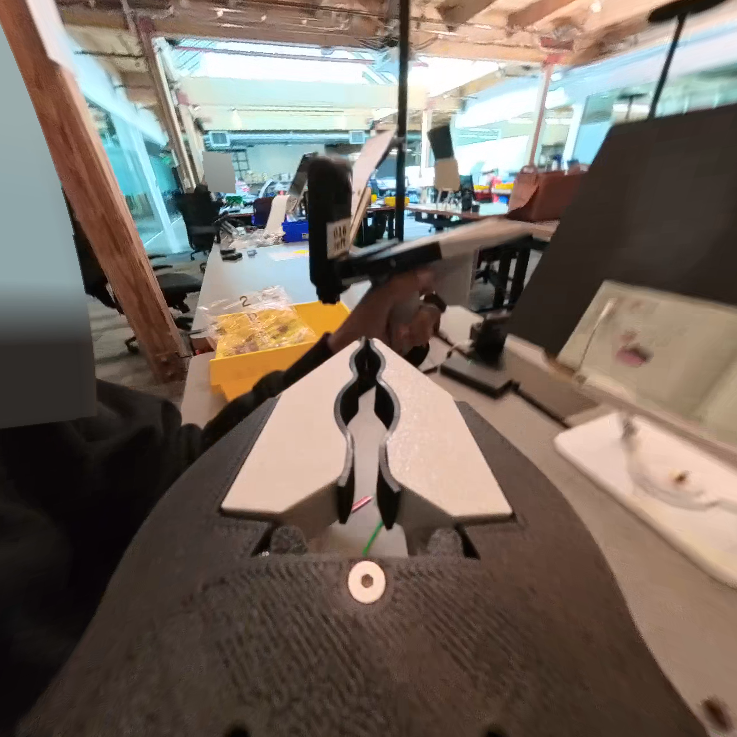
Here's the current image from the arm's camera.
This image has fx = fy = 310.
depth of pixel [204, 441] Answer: 387 millimetres
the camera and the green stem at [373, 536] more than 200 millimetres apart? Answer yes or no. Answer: Yes
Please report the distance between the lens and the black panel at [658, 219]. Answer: 333 millimetres
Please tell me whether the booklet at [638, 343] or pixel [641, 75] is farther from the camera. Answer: Pixel [641, 75]
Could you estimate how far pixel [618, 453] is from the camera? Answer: 438 millimetres
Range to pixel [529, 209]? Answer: 2062 millimetres
